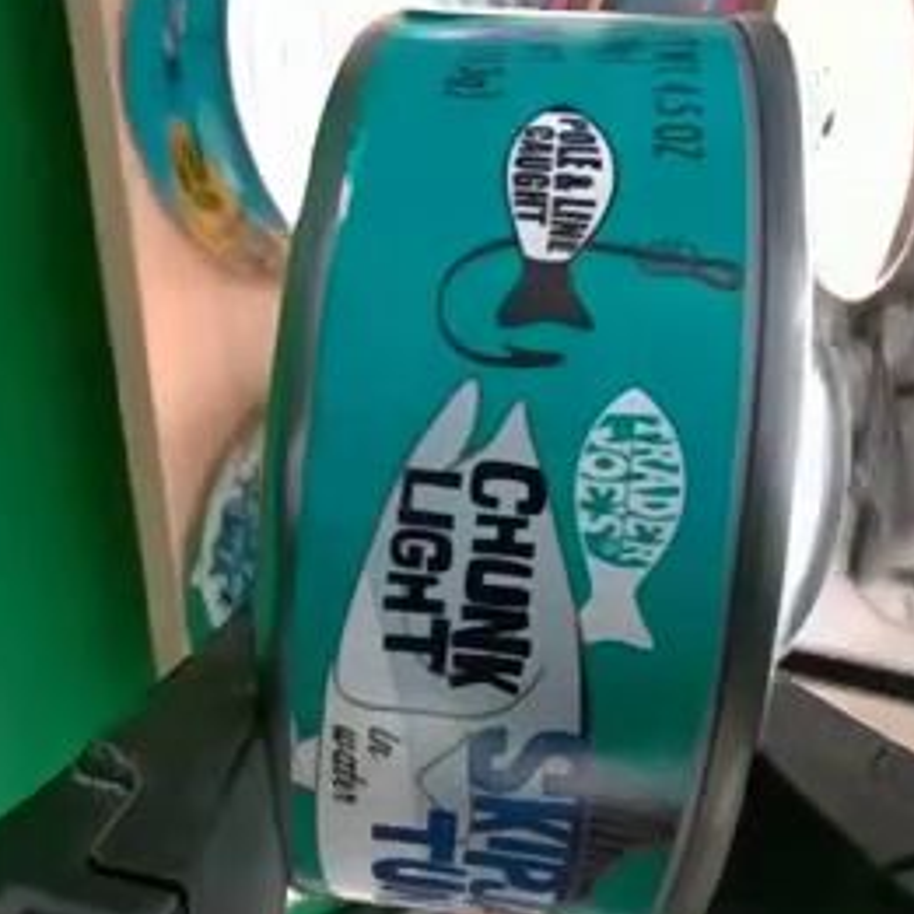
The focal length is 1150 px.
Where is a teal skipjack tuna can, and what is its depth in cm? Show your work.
Pixel: (523, 600)
Opposite edges: (269, 454), (793, 487)
Apparent size = √((793 − 269)² + (487 − 454)²) = 525 px
Real size ≈ 3.4 cm
Distance from the camera = focal length × real size / apparent size = 1150 × 3.4 / 525 = 7.4 cm
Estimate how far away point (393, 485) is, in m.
0.075
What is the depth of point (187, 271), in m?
0.222
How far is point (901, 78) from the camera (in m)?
0.255
